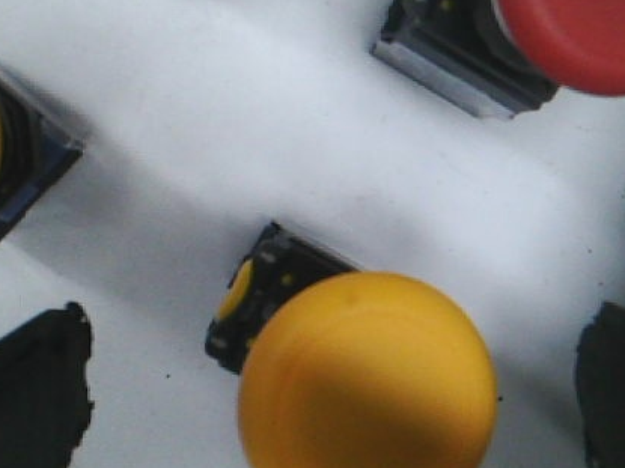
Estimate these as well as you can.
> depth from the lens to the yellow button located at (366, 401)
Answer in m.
Approx. 0.11 metres.
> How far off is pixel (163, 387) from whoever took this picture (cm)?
Approx. 18 centimetres.
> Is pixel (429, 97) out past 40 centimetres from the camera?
No.
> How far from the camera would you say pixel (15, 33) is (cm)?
Approx. 16 centimetres.
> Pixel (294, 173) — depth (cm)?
Approx. 18 centimetres.
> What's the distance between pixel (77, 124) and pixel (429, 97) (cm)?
Approx. 8 centimetres.
